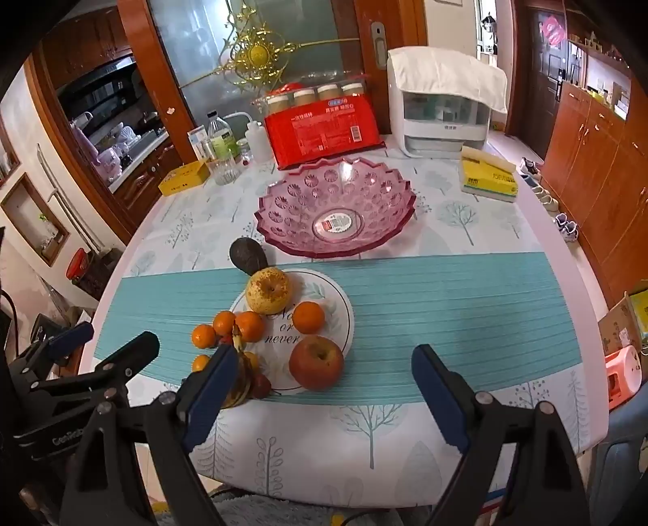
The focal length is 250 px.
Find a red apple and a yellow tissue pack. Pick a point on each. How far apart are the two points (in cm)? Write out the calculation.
Red apple: pixel (316, 364), depth ~ 27.0 cm
Yellow tissue pack: pixel (190, 176), depth ~ 65.6 cm
Gap in the image plane ~ 59.6 cm
Depth gap = 65.6 - 27.0 = 38.6 cm
Total distance = sqrt(gap in the image plane**2 + depth gap**2) = sqrt(59.6**2 + 38.6**2) = 71.0 cm
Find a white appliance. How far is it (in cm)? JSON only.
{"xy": [444, 94], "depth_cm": 37.9}
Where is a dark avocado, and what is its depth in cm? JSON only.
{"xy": [246, 253], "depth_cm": 39.8}
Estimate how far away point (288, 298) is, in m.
0.357
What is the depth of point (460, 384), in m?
0.080
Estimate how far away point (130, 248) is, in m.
0.576
